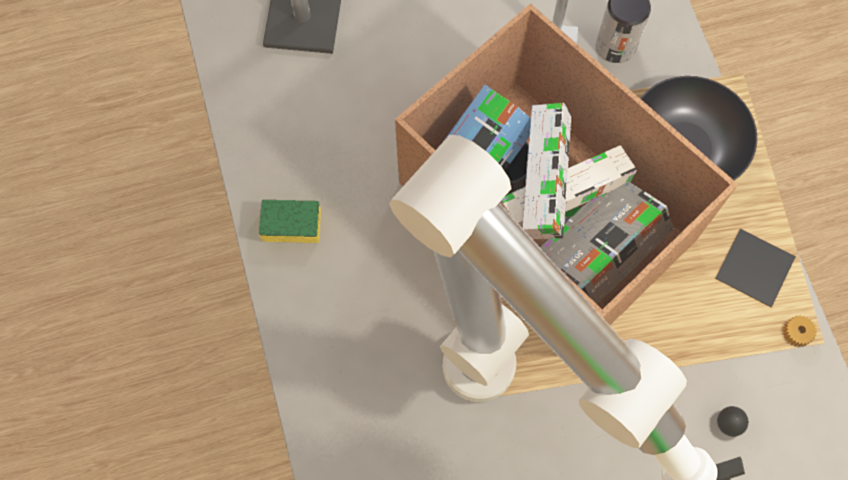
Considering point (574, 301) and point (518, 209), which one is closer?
point (574, 301)

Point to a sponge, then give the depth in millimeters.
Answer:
[290, 221], 1523 millimeters

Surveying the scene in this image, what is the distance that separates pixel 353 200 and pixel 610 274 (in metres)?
0.410

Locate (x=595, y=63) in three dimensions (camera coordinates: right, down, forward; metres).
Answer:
(0.234, -0.241, 1.398)

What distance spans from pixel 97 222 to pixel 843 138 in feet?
5.609

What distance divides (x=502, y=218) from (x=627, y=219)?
50.8 cm

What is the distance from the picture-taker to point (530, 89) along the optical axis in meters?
1.609

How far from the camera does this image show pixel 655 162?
57.34 inches

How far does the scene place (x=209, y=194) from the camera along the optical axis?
2312mm

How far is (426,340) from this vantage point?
1.497 meters

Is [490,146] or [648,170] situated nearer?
[490,146]

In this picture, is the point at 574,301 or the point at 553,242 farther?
the point at 553,242

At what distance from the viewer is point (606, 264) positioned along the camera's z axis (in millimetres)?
1409

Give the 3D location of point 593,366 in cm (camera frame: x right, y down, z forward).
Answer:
(17.3, 12.9, 104.5)

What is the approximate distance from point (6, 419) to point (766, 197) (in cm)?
157.6

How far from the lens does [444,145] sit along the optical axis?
3.178 feet

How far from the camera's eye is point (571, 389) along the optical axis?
1473 mm

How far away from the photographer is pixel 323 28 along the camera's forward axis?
1654mm
